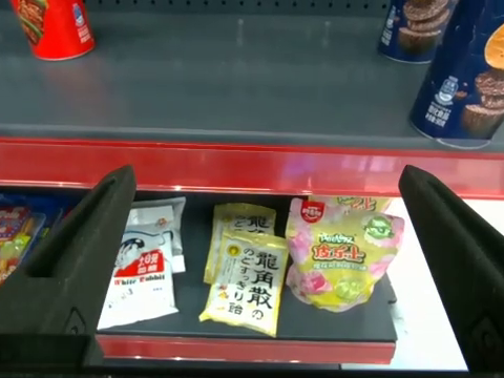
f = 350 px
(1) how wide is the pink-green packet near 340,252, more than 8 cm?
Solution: yes
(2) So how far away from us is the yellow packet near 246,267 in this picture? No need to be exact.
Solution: 64 cm
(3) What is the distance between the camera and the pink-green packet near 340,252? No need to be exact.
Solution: 54 cm
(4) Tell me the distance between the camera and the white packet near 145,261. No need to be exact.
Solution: 63 cm
